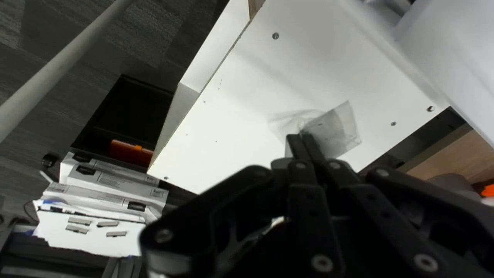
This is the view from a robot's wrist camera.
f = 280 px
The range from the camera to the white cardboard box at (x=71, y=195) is thirty-one inches.
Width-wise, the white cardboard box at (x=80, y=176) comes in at two inches.
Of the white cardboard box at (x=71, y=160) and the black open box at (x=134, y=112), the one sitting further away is the black open box.
